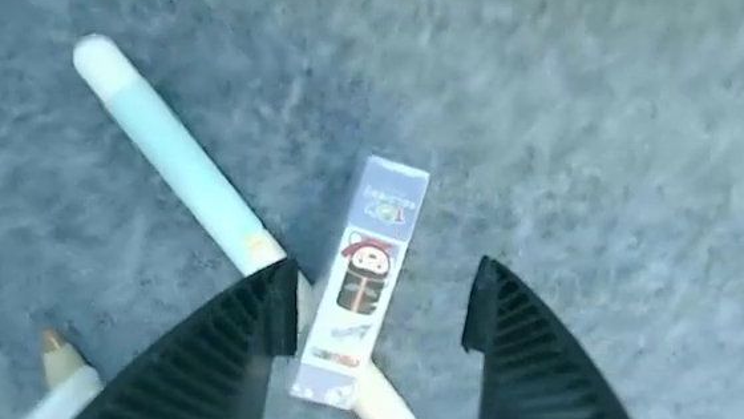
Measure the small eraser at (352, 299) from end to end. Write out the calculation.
Physical size: about 5.9 cm
Opposite edges: (319, 401), (398, 164)
Size in pixels = sqrt((398 - 319)^2 + (401 - 164)^2) = 250 px
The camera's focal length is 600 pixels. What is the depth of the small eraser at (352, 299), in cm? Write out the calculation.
Distance from the camera = focal length * physical size / size in pixels = 600 * 5.9 / 250 = 14.2 cm
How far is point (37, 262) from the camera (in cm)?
17.3
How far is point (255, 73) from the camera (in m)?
0.155
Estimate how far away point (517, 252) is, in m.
0.158
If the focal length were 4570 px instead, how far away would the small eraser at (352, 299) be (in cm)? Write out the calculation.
Distance from the camera = focal length * physical size / size in pixels = 4570 * 5.9 / 250 = 107.9 cm
